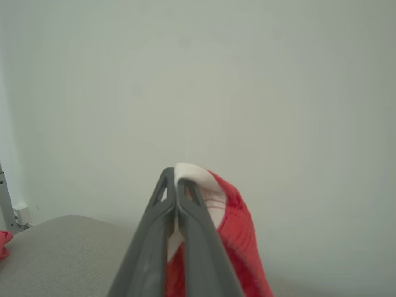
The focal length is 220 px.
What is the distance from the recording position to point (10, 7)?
752 mm

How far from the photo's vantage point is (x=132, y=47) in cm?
59.6

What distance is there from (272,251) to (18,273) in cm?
55.3

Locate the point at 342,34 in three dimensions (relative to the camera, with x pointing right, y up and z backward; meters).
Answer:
(0.264, 0.208, -0.419)

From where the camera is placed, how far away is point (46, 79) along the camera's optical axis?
75.1cm

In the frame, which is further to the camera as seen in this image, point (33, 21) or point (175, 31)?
point (33, 21)

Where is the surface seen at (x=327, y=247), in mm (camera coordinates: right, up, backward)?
(299, -226, -486)

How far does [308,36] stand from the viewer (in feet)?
1.45

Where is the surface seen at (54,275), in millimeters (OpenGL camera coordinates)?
(-249, -220, -336)

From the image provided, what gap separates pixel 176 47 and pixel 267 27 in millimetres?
212

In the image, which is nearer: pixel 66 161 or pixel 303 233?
pixel 303 233

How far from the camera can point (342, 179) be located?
0.46m

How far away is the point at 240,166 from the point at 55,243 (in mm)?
459

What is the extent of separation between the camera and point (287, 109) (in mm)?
478

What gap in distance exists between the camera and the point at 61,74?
28.23 inches

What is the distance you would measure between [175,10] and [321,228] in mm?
611

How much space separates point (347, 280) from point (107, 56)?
850mm

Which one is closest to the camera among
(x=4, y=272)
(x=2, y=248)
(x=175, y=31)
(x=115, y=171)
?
(x=4, y=272)

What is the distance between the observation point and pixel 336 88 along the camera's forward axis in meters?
0.44

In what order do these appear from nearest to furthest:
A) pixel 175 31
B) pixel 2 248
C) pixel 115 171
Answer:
pixel 2 248 → pixel 175 31 → pixel 115 171

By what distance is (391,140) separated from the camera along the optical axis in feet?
1.36

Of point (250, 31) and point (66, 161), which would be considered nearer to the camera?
point (250, 31)

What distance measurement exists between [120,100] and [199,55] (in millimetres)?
266
